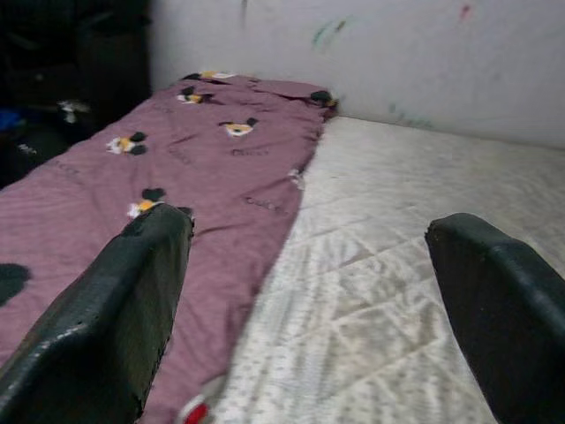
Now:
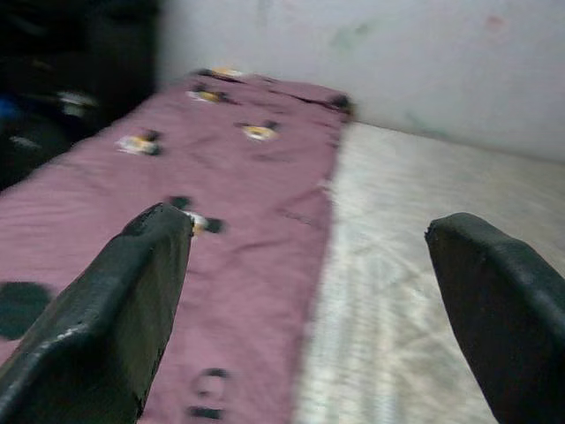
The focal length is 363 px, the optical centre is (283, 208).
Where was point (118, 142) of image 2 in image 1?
[106, 143]
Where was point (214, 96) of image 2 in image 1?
[201, 98]
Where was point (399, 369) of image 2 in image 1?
[336, 334]
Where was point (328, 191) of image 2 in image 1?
[299, 180]
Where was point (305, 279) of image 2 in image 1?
[258, 257]
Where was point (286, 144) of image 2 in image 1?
[263, 139]
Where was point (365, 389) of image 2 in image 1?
[300, 350]
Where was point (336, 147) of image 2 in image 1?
[315, 140]
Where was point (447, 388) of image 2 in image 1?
[380, 349]
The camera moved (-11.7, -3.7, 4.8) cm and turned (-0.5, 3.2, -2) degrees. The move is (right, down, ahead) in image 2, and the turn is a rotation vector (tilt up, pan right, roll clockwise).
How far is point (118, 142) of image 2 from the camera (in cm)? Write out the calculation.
Same point in image 1: (106, 143)
Lens distortion: small
Corrected for the turn = (106, 143) rotated by (0.5, -3.2, 2) degrees = (82, 131)
Disparity in x = 82 − 118 = -36 px
Pixels from centre = 82 − 283 = -201 px
Depth = (focal length × move right − pixels from centre × move ahead) ÷ disparity = (363 × (-11.7) − (-201) × 4.8) ÷ (-36) = (-4247.1 − (-964.8)) ÷ (-36) = -3282.3 ÷ (-36) = 91.2 cm
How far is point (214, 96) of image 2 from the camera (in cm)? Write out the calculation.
Same point in image 1: (201, 98)
Lens distortion: small
Corrected for the turn = (201, 98) rotated by (0.5, -3.2, 2) degrees = (183, 90)
Disparity in x = 183 − 214 = -31 px
Pixels from centre = 183 − 283 = -100 px
Depth = (focal length × move right − pixels from centre × move ahead) ÷ disparity = (363 × (-11.7) − (-100) × 4.8) ÷ (-31) = (-4247.1 − (-480)) ÷ (-31) = -3767.1 ÷ (-31) = 121.5 cm
